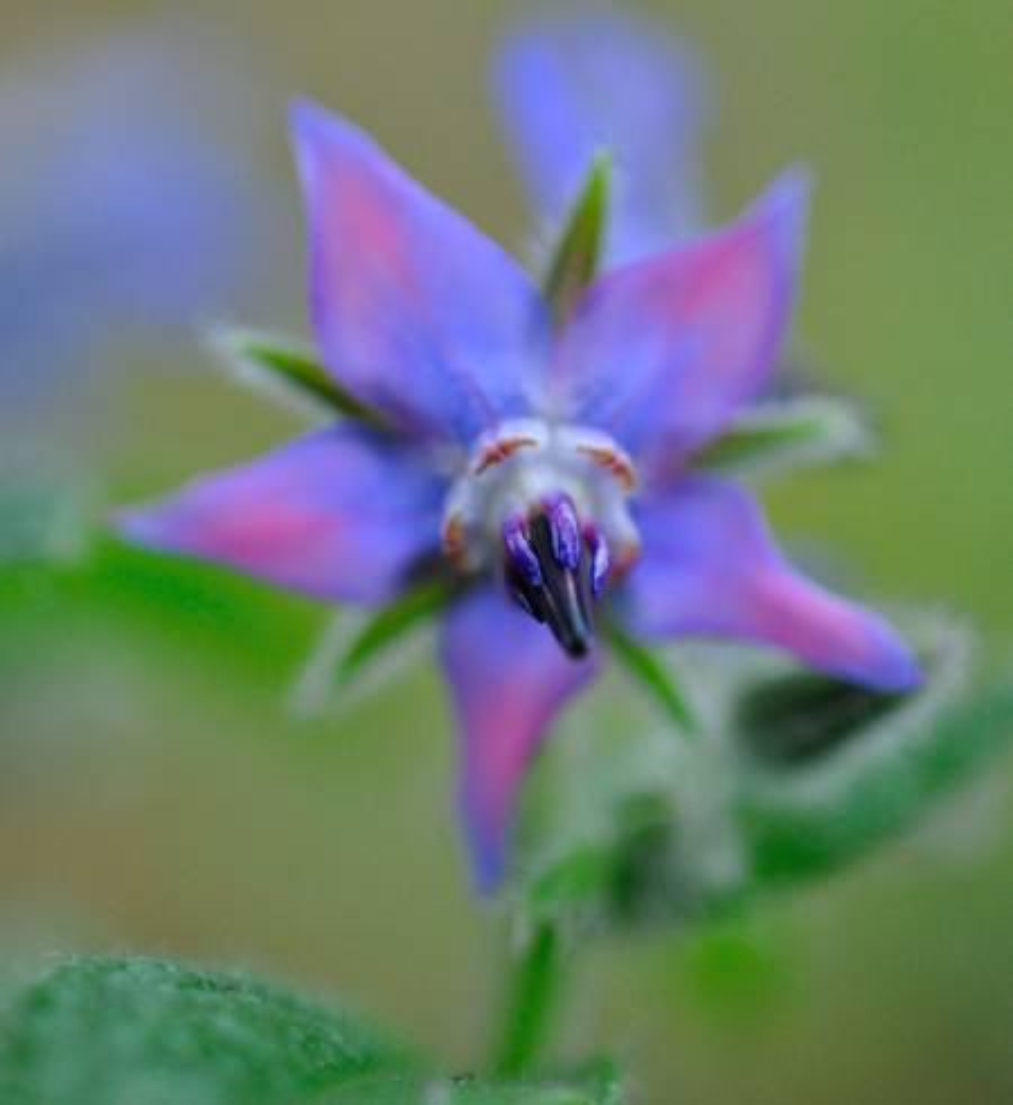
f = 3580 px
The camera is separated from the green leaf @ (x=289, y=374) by 11.0 cm.
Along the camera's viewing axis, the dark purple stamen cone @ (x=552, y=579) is 10.4 cm out.
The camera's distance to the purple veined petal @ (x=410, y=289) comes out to 10.7 cm.
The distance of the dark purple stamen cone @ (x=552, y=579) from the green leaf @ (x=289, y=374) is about 1.2 cm.
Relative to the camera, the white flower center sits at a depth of 10.8 cm.
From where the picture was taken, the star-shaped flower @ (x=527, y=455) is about 10.9 cm away.
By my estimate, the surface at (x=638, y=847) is 12.4 cm from the camera.
